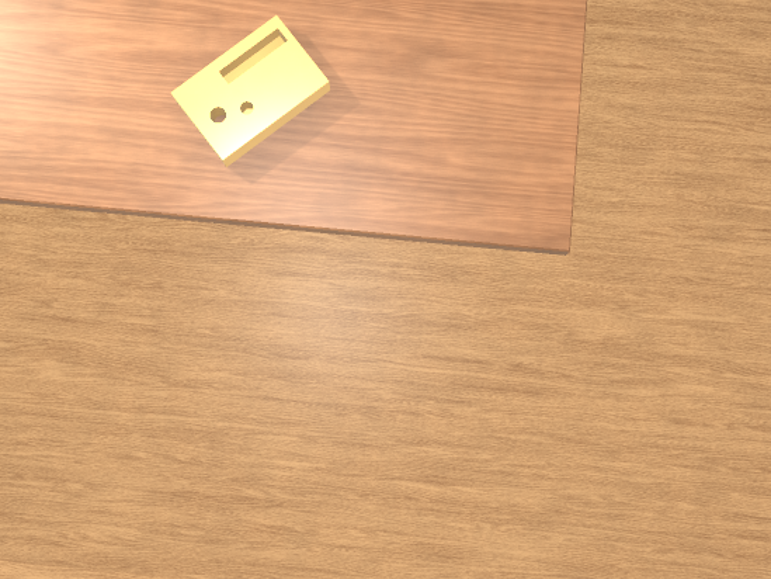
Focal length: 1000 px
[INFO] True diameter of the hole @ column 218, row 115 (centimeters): 1.9 cm
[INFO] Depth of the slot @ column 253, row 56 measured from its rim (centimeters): 2.4 cm
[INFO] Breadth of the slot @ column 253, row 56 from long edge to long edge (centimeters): 1.9 cm
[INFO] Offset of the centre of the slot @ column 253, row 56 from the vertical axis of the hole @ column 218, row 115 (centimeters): 8.0 cm
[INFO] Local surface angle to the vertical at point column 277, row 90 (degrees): 90 degrees
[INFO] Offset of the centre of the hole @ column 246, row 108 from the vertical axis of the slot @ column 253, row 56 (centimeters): 6.2 cm
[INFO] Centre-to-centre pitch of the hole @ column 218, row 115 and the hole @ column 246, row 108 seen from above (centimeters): 3.4 cm
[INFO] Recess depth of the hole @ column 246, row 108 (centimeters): 2.7 cm
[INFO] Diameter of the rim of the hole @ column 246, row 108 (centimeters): 1.5 cm
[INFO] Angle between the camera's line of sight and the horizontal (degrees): 83 degrees
